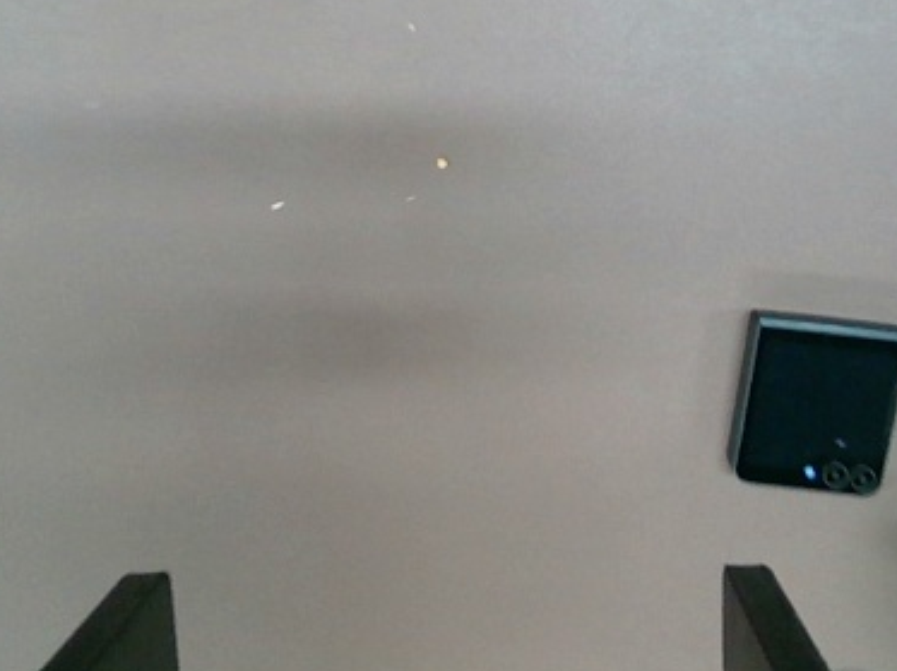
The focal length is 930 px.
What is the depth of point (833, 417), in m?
0.437
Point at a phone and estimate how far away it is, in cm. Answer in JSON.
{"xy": [823, 405], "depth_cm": 43.6}
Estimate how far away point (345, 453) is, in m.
0.461
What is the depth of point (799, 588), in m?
0.464
